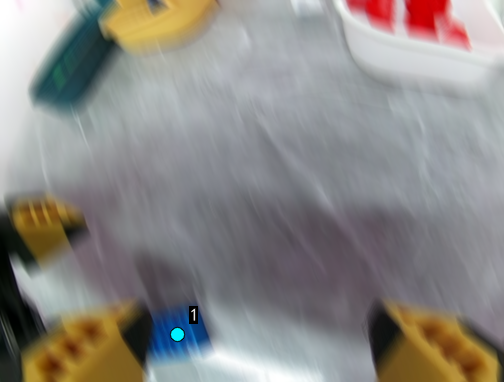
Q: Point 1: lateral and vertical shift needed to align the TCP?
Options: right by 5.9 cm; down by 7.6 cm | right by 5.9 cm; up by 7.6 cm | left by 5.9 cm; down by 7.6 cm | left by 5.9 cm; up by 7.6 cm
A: left by 5.9 cm; down by 7.6 cm
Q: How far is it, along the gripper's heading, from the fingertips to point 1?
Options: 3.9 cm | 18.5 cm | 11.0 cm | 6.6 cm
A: 3.9 cm
